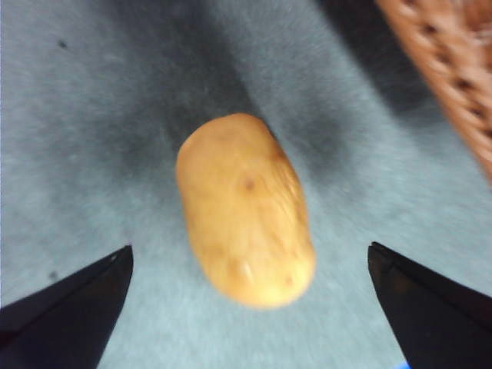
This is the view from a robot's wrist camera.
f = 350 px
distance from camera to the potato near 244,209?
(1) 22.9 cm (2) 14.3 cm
(2) 14.3 cm

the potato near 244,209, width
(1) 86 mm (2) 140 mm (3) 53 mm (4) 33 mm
(3) 53 mm

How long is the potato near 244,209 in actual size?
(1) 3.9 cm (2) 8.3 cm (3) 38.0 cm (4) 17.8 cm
(2) 8.3 cm

